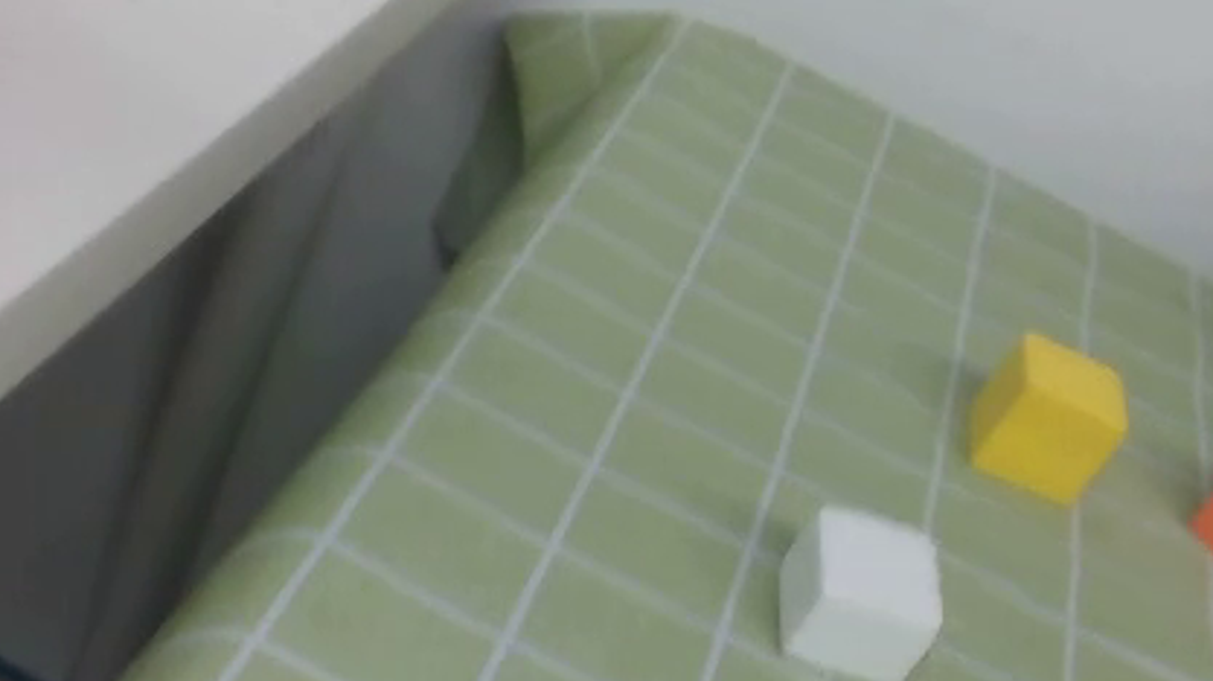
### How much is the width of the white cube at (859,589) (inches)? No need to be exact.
Close to 2in.

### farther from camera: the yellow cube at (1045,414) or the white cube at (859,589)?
The farther one is the yellow cube.

